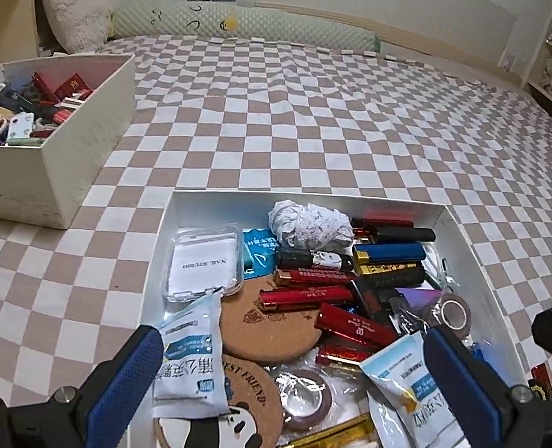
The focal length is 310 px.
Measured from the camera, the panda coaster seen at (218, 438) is 17 cm away.
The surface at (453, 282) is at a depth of 31 cm.
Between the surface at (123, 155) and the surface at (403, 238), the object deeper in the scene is the surface at (123, 155).
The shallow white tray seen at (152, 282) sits 24 cm from the camera.
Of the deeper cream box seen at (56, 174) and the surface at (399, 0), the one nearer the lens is the deeper cream box seen at (56, 174).
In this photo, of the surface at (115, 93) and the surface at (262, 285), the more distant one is the surface at (115, 93).
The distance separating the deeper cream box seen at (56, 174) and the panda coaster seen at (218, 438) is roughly 28 cm.
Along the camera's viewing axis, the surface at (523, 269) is 34 cm out.
